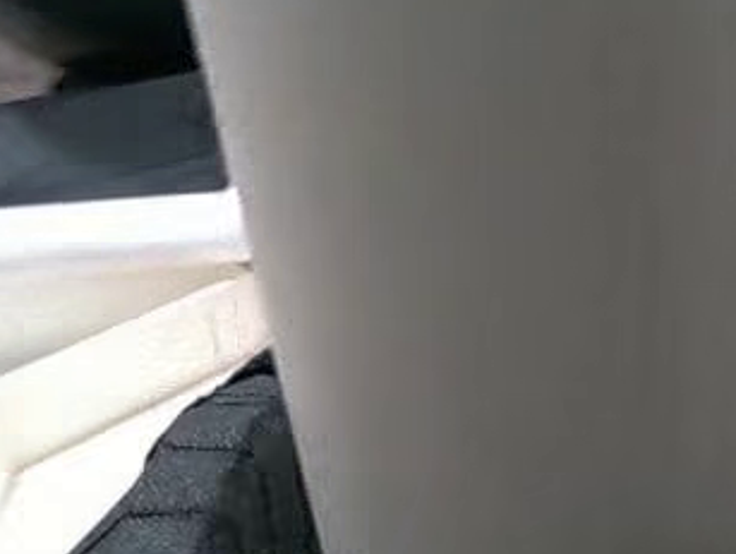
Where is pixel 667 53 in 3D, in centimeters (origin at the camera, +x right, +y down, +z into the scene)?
(1.4, -1.1, 4.5)

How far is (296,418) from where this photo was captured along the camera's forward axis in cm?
6.3

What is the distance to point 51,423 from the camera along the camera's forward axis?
297mm

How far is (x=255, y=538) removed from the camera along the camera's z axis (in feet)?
0.246

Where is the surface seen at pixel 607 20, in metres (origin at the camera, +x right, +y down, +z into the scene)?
(0.011, -0.012, 0.044)

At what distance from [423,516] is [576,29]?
0.030 meters

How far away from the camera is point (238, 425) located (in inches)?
3.18

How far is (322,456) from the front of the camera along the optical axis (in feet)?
0.204

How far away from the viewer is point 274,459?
80mm

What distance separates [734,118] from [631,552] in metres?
0.027

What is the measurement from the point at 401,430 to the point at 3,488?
0.841 ft

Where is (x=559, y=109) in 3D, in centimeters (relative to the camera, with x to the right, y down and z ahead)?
(0.9, -0.8, 4.7)

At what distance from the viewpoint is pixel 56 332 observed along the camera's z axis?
31.7 cm

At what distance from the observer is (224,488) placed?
74 mm

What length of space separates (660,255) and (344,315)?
0.018m

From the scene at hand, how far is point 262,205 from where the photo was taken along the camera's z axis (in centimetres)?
5.9
